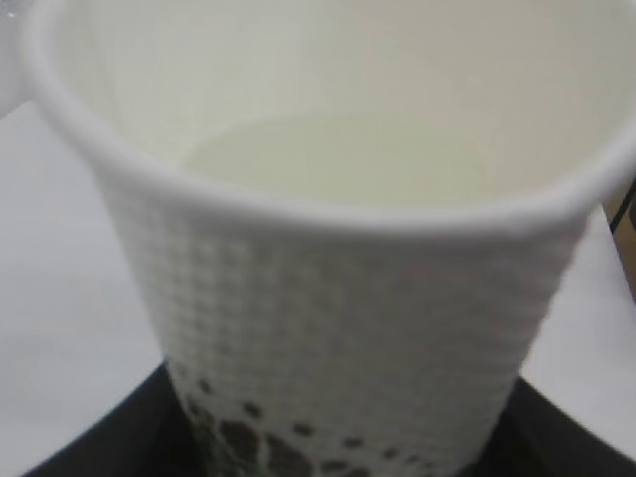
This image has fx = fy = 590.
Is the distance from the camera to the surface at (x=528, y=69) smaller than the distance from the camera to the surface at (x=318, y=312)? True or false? false
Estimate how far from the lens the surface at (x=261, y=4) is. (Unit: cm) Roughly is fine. ~11 centimetres
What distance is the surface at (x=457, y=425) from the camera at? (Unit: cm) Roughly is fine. ~8 centimetres
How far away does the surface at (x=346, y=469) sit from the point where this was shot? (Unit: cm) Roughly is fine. ~8 centimetres
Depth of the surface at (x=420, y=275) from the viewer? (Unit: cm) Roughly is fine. ~6 centimetres
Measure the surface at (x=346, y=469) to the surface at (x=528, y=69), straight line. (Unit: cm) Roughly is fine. ~7 centimetres
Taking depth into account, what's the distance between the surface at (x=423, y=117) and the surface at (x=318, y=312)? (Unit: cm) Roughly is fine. ~7 centimetres
